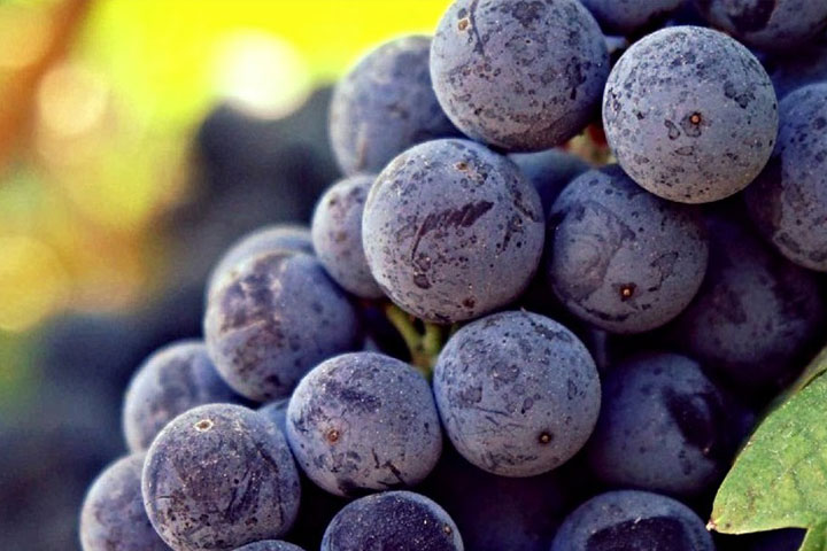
> Give the depth of the dark blue grape near 752,307 relative to the camera. [centimeters] Spell it out.
twelve centimetres
> how about the surface at 124,504, is it farther than 20 centimetres from the camera
Write 1 for yes and 0 for no.
0
> depth from camera for the surface at 133,522
[centimeters] Spell it out.
twelve centimetres
> Need depth of the surface at 538,457 from the camera. [centimeters] Spell it out.
twelve centimetres
